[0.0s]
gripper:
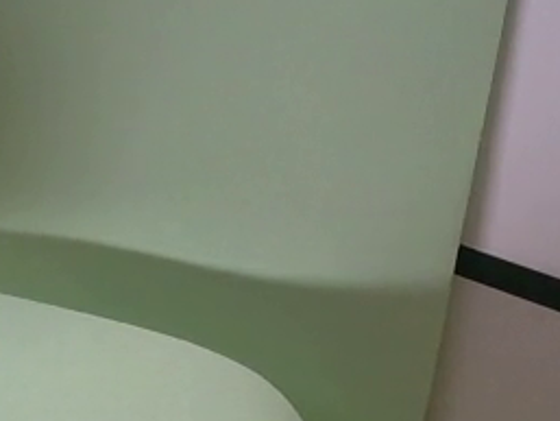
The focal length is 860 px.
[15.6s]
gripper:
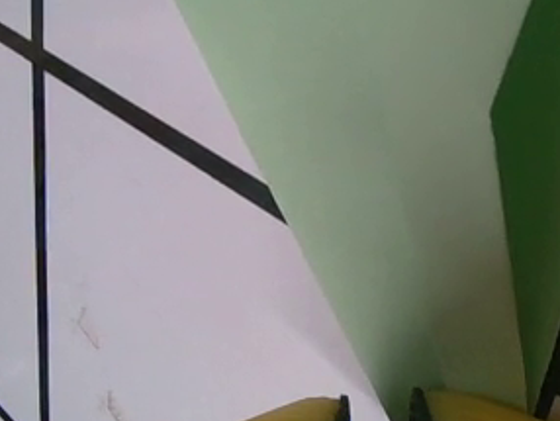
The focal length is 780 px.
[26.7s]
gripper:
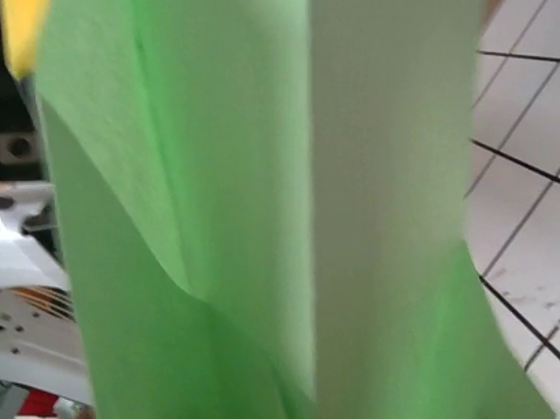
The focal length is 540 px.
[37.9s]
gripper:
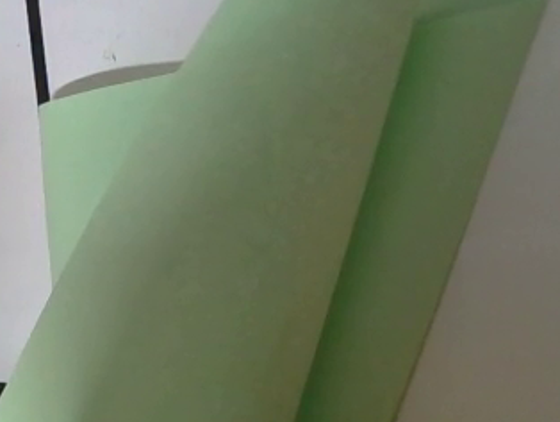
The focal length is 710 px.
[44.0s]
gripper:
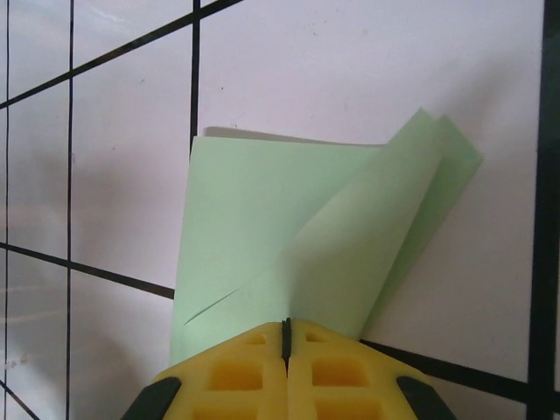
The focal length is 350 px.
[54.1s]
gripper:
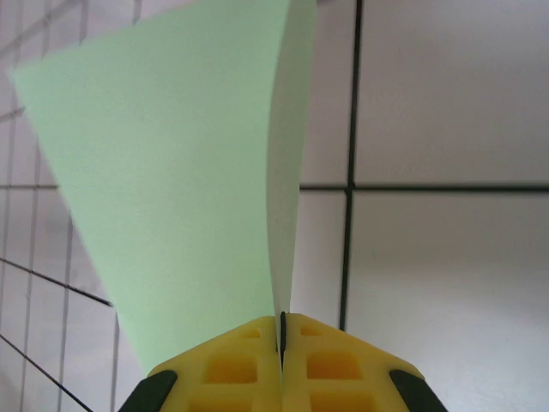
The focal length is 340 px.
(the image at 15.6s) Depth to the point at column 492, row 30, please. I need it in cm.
7.2 centimeters from the camera.

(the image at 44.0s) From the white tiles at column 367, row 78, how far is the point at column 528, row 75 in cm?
Just about 3.2 centimeters.

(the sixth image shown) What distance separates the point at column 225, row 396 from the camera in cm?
The camera is 5.7 centimeters from the point at column 225, row 396.

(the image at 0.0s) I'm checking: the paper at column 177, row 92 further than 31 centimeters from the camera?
no

